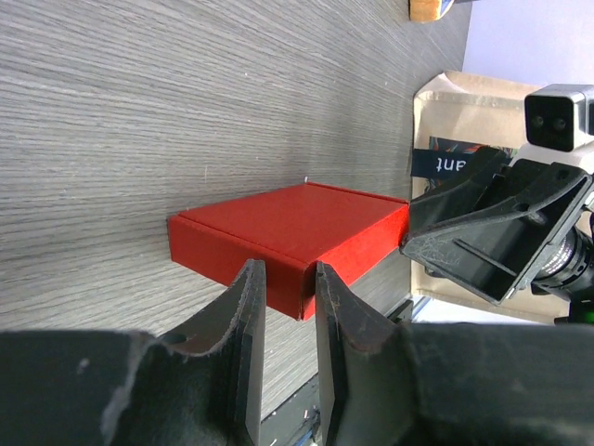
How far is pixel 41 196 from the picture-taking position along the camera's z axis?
0.131 metres

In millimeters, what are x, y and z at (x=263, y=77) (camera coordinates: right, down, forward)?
(-21, -89, 220)

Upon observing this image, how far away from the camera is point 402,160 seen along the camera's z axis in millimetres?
465

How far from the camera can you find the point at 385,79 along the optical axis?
0.376 m

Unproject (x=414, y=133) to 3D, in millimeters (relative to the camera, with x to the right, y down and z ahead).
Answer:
(154, -121, 481)

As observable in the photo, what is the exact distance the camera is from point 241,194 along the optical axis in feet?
0.727

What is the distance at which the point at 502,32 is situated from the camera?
669mm

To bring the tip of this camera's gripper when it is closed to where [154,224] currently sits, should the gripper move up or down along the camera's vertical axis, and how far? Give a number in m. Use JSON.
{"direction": "up", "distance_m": 0.019}

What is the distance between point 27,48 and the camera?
12.0 cm

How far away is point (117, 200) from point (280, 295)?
0.081 metres

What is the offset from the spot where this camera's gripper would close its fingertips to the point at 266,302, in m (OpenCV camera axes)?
(-0.009, 0.014, 0.001)

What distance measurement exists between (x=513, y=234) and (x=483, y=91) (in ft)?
1.008

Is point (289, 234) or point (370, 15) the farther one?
point (370, 15)

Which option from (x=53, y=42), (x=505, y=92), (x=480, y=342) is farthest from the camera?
(x=505, y=92)

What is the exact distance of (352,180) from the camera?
1.149ft

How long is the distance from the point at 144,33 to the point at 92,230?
0.086 m

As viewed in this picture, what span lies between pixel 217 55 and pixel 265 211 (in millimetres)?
85

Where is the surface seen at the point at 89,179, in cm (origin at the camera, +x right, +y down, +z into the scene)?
(-8.3, -1.8, 14.4)

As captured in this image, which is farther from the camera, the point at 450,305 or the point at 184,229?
the point at 450,305

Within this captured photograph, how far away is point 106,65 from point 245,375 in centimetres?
12.9

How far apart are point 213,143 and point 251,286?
11.1cm

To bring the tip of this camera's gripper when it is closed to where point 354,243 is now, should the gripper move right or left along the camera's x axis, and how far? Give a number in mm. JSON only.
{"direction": "right", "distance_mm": 29}

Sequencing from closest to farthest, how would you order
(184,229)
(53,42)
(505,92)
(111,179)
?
(53,42) < (111,179) < (184,229) < (505,92)

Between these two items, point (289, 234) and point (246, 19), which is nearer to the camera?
point (289, 234)

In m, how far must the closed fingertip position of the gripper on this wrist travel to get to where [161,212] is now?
0.072

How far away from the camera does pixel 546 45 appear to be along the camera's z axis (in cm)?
63.6

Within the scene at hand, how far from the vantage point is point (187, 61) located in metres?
0.174
